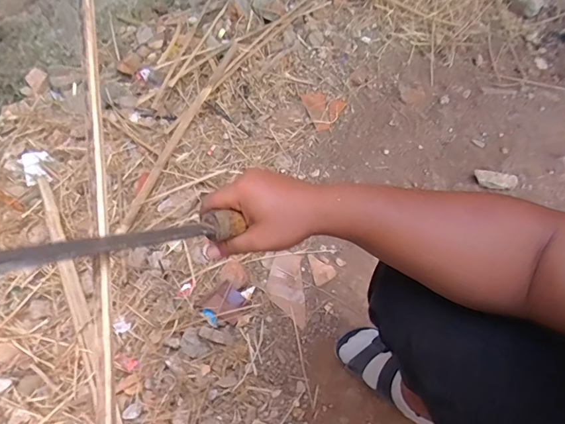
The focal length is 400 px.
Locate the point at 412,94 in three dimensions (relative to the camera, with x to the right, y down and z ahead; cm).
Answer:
(39.9, -35.9, 119.1)

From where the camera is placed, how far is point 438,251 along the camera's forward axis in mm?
381

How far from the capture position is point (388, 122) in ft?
3.744

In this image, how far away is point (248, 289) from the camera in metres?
0.890

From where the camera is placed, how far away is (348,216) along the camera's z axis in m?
0.384

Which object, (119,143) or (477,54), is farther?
(477,54)

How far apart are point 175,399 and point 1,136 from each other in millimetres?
975

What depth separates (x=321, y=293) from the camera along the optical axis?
35.18 inches

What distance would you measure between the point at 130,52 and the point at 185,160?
608mm

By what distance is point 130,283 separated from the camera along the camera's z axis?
92.4 centimetres

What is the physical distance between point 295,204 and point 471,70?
112.6cm

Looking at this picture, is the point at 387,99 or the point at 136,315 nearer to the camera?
the point at 136,315

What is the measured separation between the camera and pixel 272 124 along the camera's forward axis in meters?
1.177

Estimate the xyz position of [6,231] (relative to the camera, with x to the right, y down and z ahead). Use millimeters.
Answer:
(-707, 50, 1060)

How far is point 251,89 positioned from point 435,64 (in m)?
0.616

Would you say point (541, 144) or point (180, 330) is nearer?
point (180, 330)

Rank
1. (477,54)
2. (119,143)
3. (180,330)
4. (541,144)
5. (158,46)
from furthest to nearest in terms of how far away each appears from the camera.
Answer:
(158,46), (477,54), (119,143), (541,144), (180,330)

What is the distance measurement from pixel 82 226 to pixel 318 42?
0.959 m

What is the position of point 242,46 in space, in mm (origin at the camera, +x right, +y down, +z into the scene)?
(-131, -541, 1307)

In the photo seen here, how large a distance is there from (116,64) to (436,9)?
114.6 centimetres

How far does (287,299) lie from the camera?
2.905 ft

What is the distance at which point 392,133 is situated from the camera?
112.3 centimetres

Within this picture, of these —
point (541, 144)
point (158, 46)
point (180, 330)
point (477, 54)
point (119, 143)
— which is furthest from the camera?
point (158, 46)
